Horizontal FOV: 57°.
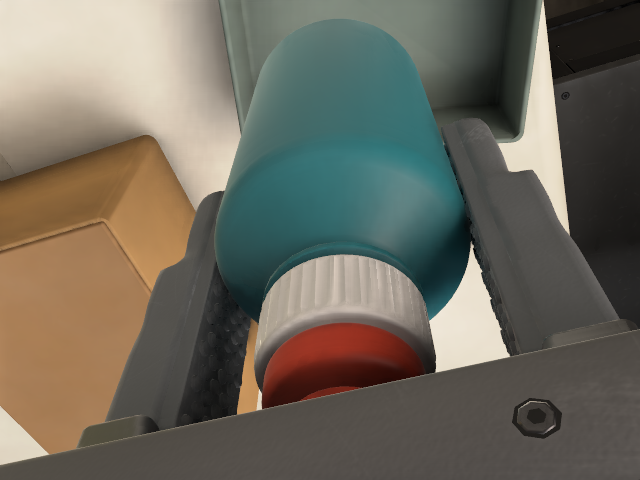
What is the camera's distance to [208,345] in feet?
0.372

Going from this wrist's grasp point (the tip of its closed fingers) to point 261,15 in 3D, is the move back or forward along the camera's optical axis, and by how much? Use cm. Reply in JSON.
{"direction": "forward", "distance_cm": 14.5}

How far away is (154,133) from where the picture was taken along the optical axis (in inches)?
13.44

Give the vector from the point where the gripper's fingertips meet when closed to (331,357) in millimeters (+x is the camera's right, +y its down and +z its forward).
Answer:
(-5, 30, -71)

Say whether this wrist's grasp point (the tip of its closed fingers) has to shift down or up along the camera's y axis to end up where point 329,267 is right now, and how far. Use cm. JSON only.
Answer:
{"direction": "down", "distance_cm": 1.8}

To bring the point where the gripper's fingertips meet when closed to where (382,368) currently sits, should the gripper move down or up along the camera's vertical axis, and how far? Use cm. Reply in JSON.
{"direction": "down", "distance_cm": 3.2}

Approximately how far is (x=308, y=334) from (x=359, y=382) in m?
0.010

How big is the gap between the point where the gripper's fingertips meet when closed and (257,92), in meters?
0.035

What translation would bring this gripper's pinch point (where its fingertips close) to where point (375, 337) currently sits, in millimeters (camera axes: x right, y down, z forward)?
(2, 28, -68)

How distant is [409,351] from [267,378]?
0.022m

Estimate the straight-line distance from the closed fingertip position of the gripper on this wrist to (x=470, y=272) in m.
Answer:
0.265

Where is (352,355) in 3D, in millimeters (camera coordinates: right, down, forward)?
(5, 16, 83)

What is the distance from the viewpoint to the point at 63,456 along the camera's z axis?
7.8 centimetres

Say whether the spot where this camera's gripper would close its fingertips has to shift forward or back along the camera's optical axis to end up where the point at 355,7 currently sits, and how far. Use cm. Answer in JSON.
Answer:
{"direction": "forward", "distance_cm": 14.2}

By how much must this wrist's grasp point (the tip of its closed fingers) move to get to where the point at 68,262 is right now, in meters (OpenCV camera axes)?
(-0.127, 0.024, 0.126)

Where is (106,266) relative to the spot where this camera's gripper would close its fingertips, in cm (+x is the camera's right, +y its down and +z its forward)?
(-10.9, 2.6, 12.7)

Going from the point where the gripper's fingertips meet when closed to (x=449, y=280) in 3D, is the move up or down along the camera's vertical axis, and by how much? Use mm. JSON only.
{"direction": "down", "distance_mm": 22}

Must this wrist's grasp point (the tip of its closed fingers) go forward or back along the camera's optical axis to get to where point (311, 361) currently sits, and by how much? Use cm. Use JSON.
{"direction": "back", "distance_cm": 7.1}

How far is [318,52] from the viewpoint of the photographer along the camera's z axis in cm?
15.0
